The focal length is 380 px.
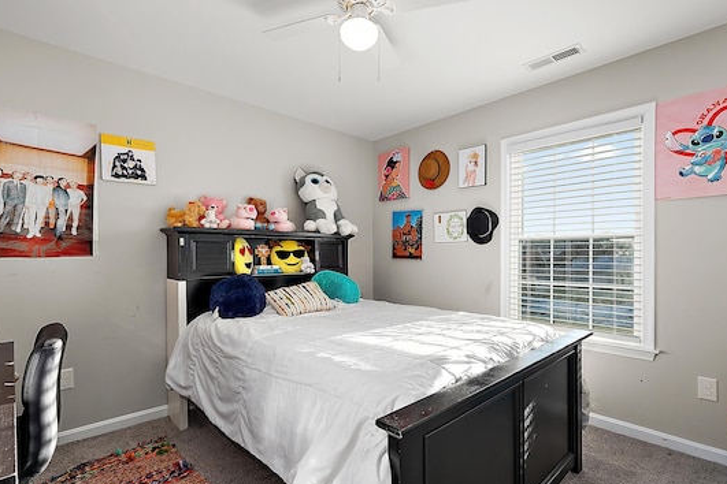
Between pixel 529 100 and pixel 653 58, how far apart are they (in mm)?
795

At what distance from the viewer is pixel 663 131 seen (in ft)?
7.63

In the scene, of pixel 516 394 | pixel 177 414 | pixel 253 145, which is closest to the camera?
pixel 516 394

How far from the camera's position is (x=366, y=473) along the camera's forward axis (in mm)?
1111

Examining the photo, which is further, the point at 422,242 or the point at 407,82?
the point at 422,242

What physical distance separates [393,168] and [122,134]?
2356 millimetres

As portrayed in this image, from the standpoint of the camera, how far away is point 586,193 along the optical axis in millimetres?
2702

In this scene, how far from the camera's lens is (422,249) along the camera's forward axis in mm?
3699

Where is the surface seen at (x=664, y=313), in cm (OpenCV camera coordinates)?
(187, 45, 229)

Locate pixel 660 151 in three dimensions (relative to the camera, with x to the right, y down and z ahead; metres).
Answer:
(1.83, -0.56, 2.33)

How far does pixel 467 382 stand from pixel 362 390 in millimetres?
388

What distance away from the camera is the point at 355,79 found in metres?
2.88

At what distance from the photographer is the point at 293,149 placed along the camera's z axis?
3.60 metres

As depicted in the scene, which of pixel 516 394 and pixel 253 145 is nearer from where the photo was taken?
pixel 516 394

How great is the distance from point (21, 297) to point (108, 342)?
55cm

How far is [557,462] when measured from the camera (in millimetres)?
1865

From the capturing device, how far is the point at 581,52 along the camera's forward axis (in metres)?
2.44

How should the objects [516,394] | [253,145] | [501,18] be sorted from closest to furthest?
[516,394] → [501,18] → [253,145]

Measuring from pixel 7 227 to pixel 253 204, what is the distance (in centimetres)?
151

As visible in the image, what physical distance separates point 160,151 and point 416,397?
8.45 ft

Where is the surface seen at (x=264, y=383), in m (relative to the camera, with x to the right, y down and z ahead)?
(-0.45, 0.65, 1.73)

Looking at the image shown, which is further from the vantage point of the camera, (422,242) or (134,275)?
(422,242)

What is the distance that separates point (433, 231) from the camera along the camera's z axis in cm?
361
